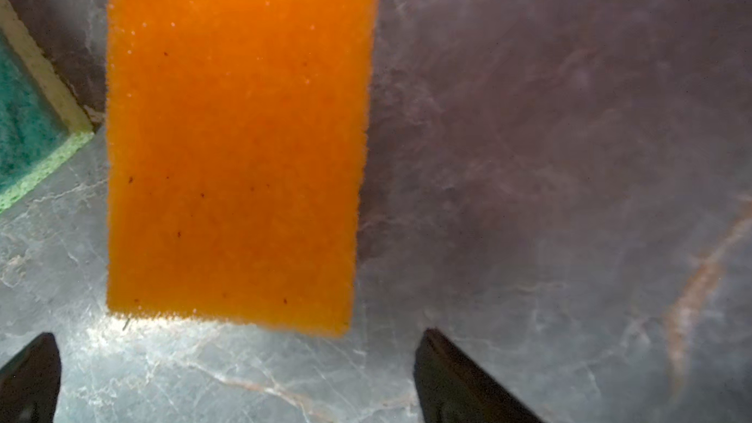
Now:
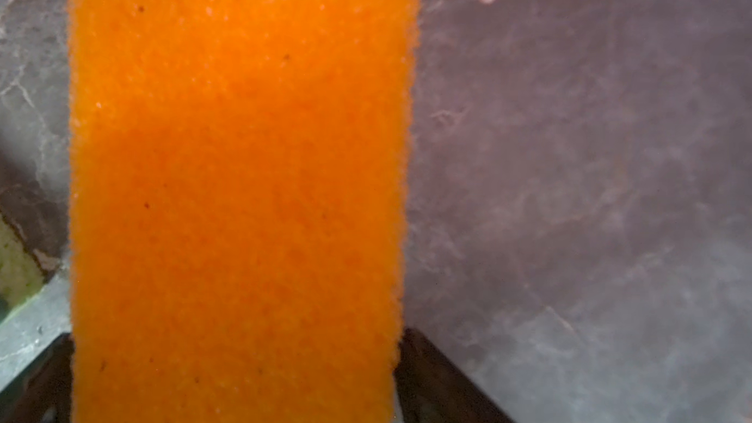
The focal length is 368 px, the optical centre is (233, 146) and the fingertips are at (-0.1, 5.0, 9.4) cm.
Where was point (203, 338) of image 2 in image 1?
[208, 160]
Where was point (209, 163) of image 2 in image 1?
[215, 19]
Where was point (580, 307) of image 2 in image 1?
[547, 157]
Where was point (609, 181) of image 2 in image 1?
[576, 43]
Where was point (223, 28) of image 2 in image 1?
out of view
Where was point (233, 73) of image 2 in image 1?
out of view
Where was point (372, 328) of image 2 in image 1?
[342, 154]
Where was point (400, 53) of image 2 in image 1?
out of view
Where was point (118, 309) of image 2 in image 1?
[143, 135]
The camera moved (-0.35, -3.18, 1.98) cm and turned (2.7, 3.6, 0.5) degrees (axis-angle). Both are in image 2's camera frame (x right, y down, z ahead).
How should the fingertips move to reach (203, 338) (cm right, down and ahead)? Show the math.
Match in image 1: (208, 160)
Lens distortion: small
With the camera's turn undone = (208, 160) rotated by (-2.7, -3.6, -0.5) degrees = (185, 178)
Parallax in y = 178 - 338 = -160 px
Pixels from centre = 178 - 146 = 32 px
Depth = (focal length · move down - pixels from centre · move ahead) / parallax = (368 · (-3.18) - 32 · 1.98) / (-160) = (-1170.24 - 63.36) / (-160) = -1233.6 / (-160) = 7.7 cm
Right of the camera ≈ -0.6 cm
Down from the camera ≈ 3.8 cm
From the fingertips = (right, down, depth) - fingertips = (-0.6, 3.8, 7.7) - (-0.1, 5.0, 9.4) = (-0.5, -1.2, -1.7) cm
Between the fingers? no
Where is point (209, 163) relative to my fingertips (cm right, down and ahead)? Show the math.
Match in image 1: (215, 19)
Lens distortion: small, but non-square pixels can throw off triangulation
Depth by eye ≈ 8.4 cm
Right of the camera = (x - centre x) · depth / focal length = (209 - 233) · 8.4 / 368 = -0.5 cm
Down from the camera = (y - centre y) · depth / focal length = (163 - 146) · 8.4 / 368 = 0.4 cm
From the fingertips = (right, down, depth) - fingertips = (-0.5, 0.4, 8.4) - (-0.1, 5.0, 9.4) = (-0.4, -4.6, -1.0) cm
Between the fingers? no
